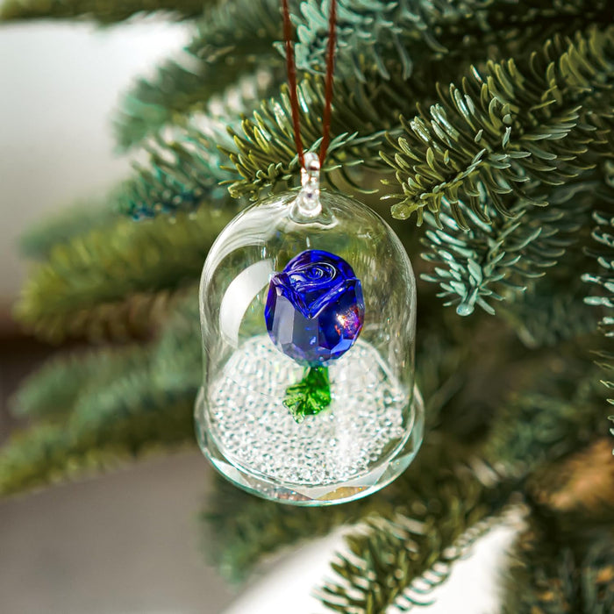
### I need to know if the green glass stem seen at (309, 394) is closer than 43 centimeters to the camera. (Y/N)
Y

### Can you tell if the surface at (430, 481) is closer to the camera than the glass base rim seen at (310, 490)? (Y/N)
N

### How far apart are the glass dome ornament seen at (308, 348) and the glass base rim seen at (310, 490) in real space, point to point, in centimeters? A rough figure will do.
4

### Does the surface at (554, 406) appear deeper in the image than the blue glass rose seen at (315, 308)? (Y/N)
Y

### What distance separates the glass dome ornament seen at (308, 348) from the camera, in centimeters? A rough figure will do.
26

